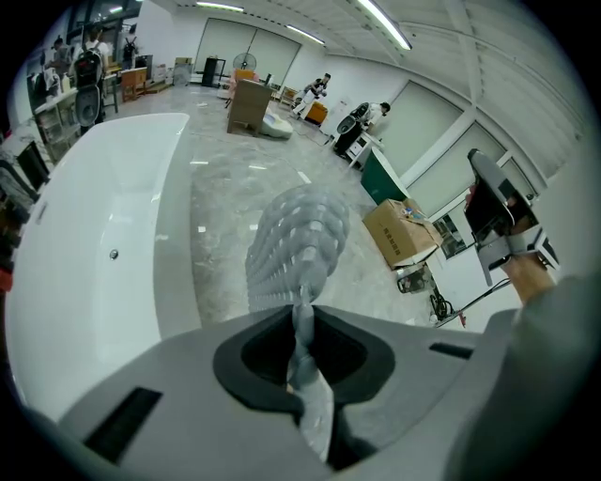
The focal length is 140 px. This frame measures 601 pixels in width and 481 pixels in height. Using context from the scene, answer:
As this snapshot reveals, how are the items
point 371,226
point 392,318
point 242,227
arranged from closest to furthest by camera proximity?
point 242,227 → point 392,318 → point 371,226

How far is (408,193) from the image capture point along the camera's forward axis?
2.229m

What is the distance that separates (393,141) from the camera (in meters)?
2.544

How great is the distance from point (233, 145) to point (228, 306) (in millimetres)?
1927

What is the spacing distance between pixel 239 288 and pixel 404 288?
6.185ft

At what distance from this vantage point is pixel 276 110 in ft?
11.789

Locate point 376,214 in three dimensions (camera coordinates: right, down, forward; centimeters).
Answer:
(102.5, -33.2, 173.1)

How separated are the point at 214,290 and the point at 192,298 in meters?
0.135

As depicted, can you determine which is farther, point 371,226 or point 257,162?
point 371,226

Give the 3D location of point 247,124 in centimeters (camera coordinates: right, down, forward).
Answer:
(-95.5, -214.2, 211.8)

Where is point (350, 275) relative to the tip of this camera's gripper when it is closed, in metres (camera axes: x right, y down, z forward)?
(0.487, 0.293, 1.176)

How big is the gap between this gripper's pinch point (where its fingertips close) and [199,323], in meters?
0.867

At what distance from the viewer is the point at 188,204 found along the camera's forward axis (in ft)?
2.909

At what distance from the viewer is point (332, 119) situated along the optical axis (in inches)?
145.09

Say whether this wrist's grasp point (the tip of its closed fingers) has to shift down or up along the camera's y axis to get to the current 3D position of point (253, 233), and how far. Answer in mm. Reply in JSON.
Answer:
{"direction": "up", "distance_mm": 101}

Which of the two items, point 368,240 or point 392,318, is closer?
point 392,318

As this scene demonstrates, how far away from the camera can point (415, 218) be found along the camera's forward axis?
5.232 ft

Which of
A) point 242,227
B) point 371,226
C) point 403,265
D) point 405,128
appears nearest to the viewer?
point 242,227

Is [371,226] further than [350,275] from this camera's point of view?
Yes

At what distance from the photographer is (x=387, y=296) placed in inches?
53.77

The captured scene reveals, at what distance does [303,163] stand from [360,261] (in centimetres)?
166.3

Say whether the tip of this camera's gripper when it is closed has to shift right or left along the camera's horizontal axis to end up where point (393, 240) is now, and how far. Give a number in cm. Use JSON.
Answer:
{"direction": "right", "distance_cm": 116.1}

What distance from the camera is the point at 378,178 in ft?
7.684

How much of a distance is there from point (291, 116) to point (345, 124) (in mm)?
2219

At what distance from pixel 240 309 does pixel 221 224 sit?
63.4 cm

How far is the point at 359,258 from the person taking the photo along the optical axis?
4.820 feet

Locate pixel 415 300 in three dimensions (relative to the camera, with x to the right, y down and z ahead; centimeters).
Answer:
(166.3, 86.6, 159.3)
